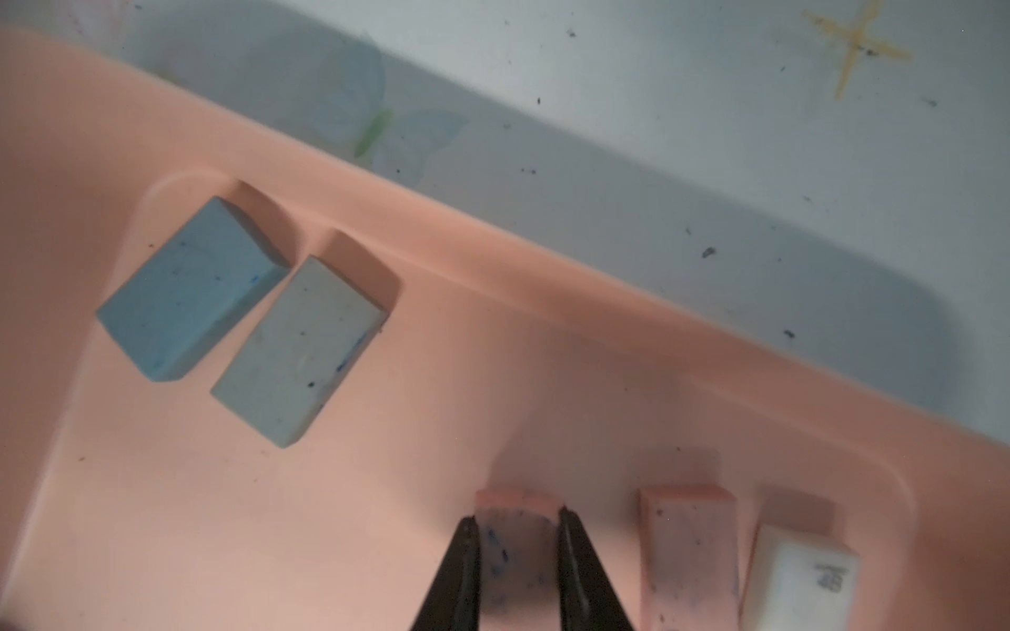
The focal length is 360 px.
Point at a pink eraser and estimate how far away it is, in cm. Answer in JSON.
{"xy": [689, 516], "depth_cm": 9.9}
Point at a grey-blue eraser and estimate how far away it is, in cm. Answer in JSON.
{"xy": [212, 272], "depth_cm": 9.6}
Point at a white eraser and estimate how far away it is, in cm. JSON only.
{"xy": [805, 570], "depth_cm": 10.2}
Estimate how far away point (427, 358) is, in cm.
10.8
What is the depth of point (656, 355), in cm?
10.9
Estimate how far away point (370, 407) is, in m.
0.108
